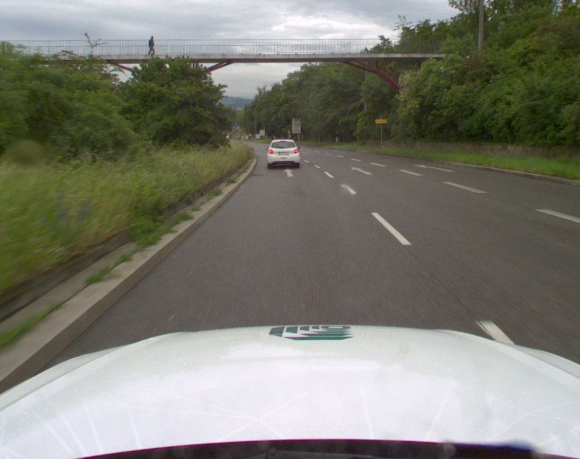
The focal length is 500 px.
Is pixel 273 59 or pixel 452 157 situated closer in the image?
pixel 452 157

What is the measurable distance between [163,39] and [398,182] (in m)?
28.6

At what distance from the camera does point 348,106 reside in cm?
6762

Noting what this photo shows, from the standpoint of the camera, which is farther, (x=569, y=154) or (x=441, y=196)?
(x=569, y=154)

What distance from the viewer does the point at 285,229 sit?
8.43 metres

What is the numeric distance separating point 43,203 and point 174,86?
15.9 metres

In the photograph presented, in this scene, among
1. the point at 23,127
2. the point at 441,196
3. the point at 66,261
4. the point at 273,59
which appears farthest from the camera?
the point at 273,59

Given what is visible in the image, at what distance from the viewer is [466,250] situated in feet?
22.0

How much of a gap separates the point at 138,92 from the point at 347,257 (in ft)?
55.2

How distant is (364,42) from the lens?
129 ft

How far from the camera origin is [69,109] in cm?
1202

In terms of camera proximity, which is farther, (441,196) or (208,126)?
(208,126)

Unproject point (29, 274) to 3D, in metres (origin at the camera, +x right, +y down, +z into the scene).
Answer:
(-2.32, 0.37, 4.64)

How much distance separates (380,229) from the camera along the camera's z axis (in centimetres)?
826

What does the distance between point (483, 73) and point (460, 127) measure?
329 cm

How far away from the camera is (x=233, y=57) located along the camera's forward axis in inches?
1514

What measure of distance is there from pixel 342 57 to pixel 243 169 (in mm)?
22182

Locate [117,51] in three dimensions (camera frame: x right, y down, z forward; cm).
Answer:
(-1357, -1370, 3754)

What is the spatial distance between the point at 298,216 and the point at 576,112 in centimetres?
1183

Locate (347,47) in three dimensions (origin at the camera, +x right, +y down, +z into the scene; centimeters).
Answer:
(480, -1478, 3924)

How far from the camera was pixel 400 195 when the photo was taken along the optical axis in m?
12.7

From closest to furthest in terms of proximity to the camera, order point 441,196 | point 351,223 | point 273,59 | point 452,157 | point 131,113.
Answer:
point 351,223 < point 441,196 < point 131,113 < point 452,157 < point 273,59

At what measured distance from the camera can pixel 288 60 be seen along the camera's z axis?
40.4 m
